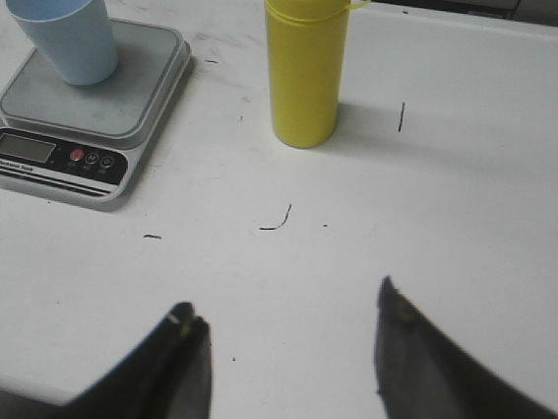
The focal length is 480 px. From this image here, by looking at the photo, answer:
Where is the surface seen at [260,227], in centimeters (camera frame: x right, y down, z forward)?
(-1.6, 1.5, 42.0)

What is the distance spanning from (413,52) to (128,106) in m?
0.307

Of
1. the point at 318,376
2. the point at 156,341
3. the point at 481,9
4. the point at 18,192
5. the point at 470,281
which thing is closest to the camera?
the point at 156,341

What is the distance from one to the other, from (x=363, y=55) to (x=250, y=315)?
0.312m

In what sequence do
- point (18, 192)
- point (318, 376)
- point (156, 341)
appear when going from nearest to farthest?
1. point (156, 341)
2. point (318, 376)
3. point (18, 192)

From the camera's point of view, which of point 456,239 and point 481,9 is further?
point 481,9

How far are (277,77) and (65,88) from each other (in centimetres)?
20.4

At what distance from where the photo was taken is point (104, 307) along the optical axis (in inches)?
15.13

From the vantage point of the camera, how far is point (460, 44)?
1.750 feet

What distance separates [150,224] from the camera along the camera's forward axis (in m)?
0.421

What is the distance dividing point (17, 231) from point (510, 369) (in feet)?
1.342

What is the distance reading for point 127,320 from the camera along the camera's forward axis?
1.243ft

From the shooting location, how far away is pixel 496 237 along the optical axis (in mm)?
414

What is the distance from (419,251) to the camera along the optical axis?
1.337 ft

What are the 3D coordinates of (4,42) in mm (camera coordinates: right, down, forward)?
(-304, -185, 540)

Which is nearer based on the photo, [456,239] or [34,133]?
[456,239]

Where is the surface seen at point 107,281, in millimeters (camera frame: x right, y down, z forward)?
(-139, 58, 395)

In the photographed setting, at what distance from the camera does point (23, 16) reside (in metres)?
0.398

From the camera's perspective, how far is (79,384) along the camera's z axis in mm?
355

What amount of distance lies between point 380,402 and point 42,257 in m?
0.290

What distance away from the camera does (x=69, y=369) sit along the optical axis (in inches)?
14.20

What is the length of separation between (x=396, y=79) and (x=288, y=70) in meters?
0.176

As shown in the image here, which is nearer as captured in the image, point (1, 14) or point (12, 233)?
point (12, 233)
